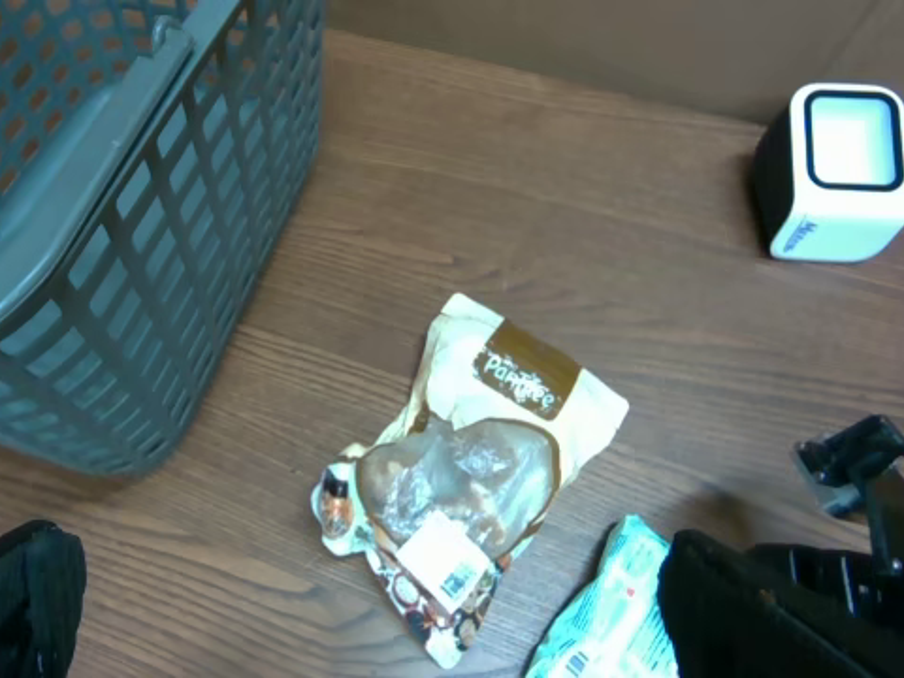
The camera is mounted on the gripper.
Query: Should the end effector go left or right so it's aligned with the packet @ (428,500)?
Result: right
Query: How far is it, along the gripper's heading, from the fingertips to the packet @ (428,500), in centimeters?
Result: 23.2
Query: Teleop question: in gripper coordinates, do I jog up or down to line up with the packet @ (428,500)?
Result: down
